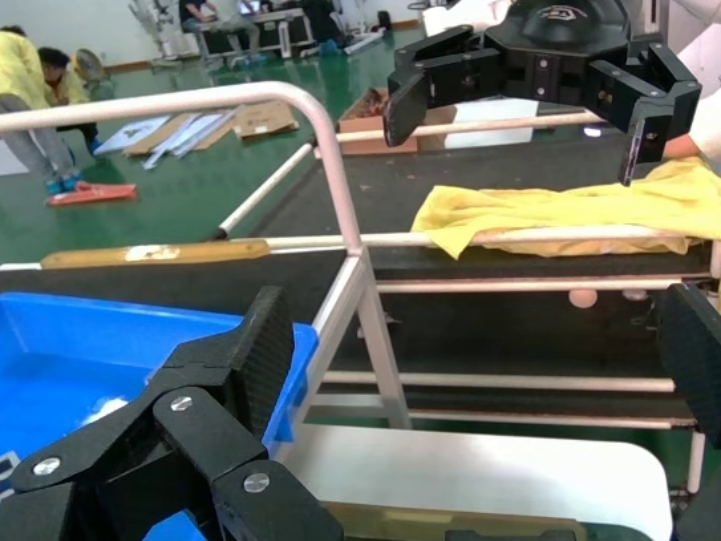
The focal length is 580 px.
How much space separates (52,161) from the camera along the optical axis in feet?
15.130

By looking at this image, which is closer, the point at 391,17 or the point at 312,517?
the point at 312,517

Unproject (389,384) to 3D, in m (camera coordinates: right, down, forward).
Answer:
(0.054, 0.200, 1.013)

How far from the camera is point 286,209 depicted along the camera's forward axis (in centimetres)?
158.3

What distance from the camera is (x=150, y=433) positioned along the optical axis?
113mm

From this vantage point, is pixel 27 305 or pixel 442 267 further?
pixel 442 267

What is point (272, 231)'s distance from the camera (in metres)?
1.483

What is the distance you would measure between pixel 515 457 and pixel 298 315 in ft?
1.092

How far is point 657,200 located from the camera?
1191 millimetres

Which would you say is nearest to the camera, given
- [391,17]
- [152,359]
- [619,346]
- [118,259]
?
[152,359]

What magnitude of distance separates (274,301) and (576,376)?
135.6cm

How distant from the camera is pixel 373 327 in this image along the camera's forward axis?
0.937 metres

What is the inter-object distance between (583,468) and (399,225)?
759 millimetres

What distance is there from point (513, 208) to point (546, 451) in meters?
0.602

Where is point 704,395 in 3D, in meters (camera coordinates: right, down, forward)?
(0.079, 0.029, 0.123)

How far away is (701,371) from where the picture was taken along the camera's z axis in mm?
124

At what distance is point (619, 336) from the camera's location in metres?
1.413

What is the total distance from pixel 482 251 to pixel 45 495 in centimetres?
111.4

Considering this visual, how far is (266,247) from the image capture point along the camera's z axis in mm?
880

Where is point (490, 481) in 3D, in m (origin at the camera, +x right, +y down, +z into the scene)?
(0.163, 0.263, 0.702)

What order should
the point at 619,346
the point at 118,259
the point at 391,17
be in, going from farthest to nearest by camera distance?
the point at 391,17
the point at 619,346
the point at 118,259

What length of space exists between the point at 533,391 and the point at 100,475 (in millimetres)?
1404

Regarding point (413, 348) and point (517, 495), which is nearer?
point (517, 495)
